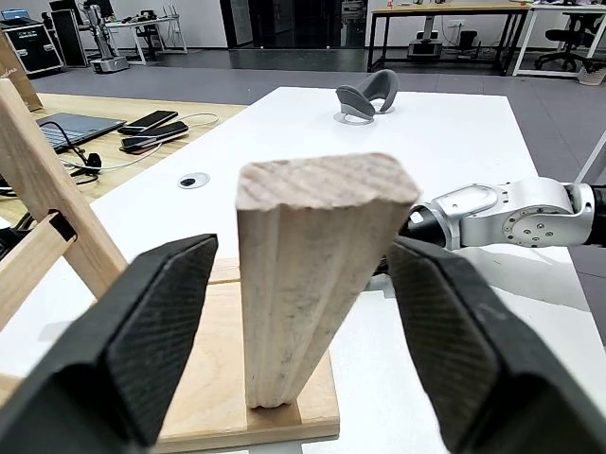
Q1. What's the depth of the point at column 122, row 159 in this frame? In centimetres, please.
A1. 62.3 cm

Q2. What's the depth of the point at column 309, row 239 in this frame? In centimetres, please.
A2. 6.8 cm

Q3. What's the depth of the point at column 351, row 337 in this frame? In centimetres, please.
A3. 27.7 cm

